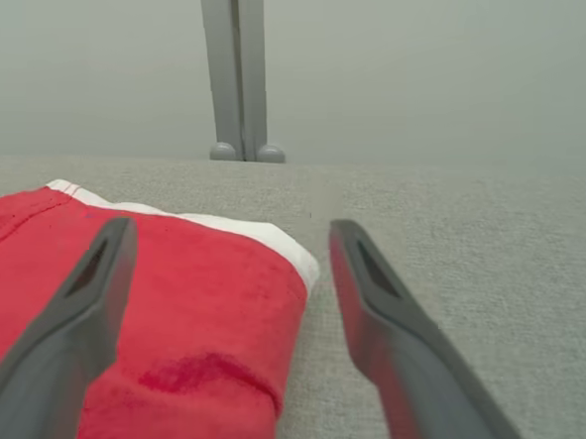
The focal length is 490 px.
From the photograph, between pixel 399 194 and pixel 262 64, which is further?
pixel 262 64

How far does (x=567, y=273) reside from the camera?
291 millimetres

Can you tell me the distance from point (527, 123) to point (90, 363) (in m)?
0.68

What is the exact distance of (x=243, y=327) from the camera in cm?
19.6

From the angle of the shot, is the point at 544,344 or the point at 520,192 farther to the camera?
the point at 520,192

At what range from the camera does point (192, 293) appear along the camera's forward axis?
7.93 inches

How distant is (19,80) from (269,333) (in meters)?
0.67

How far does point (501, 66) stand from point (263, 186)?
405 mm

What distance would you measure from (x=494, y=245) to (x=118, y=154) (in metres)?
0.58

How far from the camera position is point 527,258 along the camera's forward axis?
0.30 m

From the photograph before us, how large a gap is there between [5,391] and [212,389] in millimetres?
122

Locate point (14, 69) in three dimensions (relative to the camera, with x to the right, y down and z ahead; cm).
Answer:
(-41.0, -22.1, 66.1)

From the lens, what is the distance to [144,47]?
0.63m

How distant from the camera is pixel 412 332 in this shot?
0.268 feet

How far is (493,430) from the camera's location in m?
0.07

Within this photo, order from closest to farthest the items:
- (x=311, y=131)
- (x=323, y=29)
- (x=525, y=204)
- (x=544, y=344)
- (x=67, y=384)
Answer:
(x=67, y=384) → (x=544, y=344) → (x=525, y=204) → (x=323, y=29) → (x=311, y=131)

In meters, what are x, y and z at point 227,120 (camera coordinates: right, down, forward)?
(-0.093, -0.142, 0.694)

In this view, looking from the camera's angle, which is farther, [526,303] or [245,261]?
[526,303]

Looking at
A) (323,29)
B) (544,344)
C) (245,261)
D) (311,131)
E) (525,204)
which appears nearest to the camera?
(245,261)

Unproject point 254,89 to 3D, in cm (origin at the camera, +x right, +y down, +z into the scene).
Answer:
(-5.2, -17.7, 66.3)

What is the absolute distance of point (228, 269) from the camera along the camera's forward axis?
215 mm

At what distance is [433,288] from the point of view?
27.4cm

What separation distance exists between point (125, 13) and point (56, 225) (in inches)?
19.28
